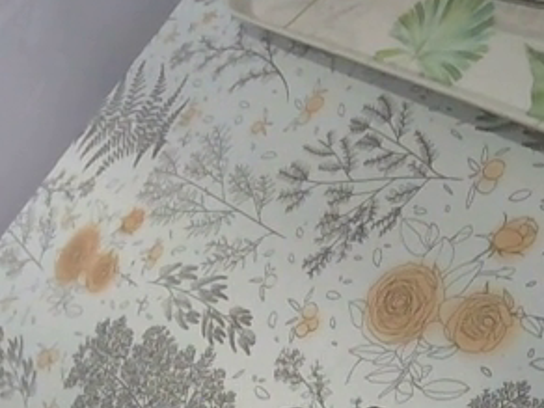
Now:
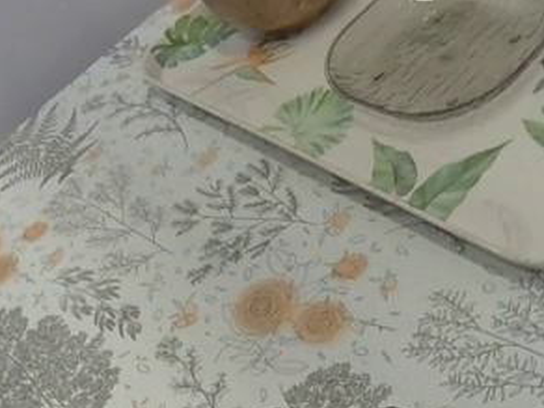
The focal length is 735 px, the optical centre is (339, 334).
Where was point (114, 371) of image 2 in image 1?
[229, 397]
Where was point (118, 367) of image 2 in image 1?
[232, 392]
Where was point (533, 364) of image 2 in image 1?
out of view
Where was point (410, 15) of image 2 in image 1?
out of view
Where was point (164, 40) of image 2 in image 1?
out of view
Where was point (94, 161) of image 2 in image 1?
[187, 126]
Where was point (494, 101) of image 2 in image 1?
out of view
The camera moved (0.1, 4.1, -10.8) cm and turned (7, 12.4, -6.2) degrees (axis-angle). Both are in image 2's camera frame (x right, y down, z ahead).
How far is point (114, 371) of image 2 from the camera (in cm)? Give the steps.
In image 1: (229, 397)
Lens distortion: small
Corrected for the turn = (229, 397) rotated by (-7, -12.4, 6.2) degrees = (43, 473)
Parallax in y = 473 - 371 = 102 px
Pixels from centre = 473 - 334 = 139 px
Depth = (focal length * move down - pixels from centre * move ahead) / parallax = (735 * 4.1 - 139 * (-10.8)) / 102 = (3013.5 - (-1501.2)) / 102 = 4514.7 / 102 = 44.3 cm
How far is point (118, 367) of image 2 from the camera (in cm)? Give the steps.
In image 1: (232, 392)
Lens distortion: small
Corrected for the turn = (232, 392) rotated by (-7, -12.4, 6.2) degrees = (47, 468)
Parallax in y = 468 - 367 = 101 px
Pixels from centre = 468 - 334 = 134 px
Depth = (focal length * move down - pixels from centre * move ahead) / parallax = (735 * 4.1 - 134 * (-10.8)) / 101 = (3013.5 - (-1447.2)) / 101 = 4460.7 / 101 = 44.2 cm
